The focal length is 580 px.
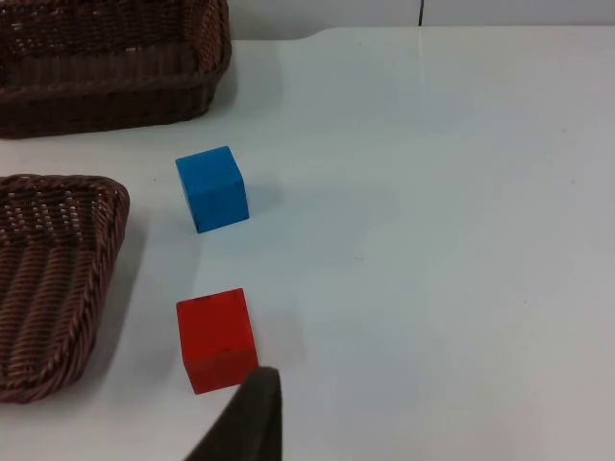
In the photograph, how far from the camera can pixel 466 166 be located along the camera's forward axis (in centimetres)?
55.8

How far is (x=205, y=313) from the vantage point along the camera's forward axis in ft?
1.321

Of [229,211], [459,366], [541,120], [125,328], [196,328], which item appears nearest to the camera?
[196,328]

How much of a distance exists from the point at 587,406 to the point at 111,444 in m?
0.322

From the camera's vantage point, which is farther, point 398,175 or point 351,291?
point 398,175

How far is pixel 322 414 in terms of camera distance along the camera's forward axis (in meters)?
0.405

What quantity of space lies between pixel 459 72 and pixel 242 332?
0.423 m

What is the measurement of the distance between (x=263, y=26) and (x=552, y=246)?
17.68 inches

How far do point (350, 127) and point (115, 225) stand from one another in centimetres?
27.0

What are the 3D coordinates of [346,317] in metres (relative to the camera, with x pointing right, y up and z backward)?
(0.031, -0.055, -0.455)

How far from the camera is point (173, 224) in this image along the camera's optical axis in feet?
1.724

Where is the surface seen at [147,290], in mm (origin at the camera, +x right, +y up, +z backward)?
(-130, -36, -480)

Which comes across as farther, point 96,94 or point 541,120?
point 541,120

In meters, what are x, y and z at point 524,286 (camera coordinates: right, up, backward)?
(0.172, -0.031, -0.466)

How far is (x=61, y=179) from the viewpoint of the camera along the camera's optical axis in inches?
18.77

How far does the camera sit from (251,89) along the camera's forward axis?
653mm

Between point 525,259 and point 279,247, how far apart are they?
20.4 centimetres

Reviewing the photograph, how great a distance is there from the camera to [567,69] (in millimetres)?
651

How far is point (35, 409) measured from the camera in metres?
0.416

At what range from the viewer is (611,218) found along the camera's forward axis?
50.9cm

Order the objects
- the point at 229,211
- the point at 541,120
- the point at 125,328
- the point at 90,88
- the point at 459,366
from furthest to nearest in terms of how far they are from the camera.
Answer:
the point at 541,120 → the point at 90,88 → the point at 229,211 → the point at 125,328 → the point at 459,366

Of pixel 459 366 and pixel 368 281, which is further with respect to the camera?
pixel 368 281

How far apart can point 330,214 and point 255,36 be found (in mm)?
335
